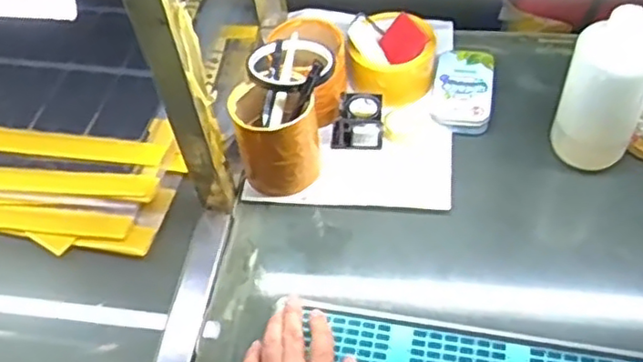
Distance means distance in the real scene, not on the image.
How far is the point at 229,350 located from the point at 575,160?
1.290ft

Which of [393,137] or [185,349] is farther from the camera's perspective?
[393,137]

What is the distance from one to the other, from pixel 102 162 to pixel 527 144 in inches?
17.90

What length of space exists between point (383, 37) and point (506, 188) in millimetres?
235

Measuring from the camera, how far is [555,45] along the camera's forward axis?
2.597 ft

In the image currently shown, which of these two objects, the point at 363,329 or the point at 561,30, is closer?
the point at 363,329

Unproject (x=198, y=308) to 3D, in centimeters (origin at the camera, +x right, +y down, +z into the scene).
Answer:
(-11.5, 12.0, 62.3)

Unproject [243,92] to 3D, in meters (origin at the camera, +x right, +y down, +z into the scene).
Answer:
(-0.076, -0.087, 0.650)

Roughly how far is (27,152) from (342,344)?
0.407 meters

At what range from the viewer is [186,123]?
571 mm

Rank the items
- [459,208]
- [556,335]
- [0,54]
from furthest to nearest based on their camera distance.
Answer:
[0,54] → [459,208] → [556,335]

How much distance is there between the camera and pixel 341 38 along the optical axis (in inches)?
27.27

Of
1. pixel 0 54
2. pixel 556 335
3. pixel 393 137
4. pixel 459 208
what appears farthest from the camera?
pixel 0 54

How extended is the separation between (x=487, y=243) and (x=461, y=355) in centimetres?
14.3

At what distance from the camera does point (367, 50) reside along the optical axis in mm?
735

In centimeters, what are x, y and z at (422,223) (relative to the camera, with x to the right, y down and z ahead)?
(10.0, 4.2, 66.2)

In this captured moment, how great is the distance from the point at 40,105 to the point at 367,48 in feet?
1.270

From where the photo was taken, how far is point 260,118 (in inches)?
26.36

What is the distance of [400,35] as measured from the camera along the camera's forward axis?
774 mm

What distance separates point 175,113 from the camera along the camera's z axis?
0.561 meters

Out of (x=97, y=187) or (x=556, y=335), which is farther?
(x=97, y=187)

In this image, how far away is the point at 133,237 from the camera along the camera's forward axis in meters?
0.669

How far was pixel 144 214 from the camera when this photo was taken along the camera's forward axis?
2.244ft
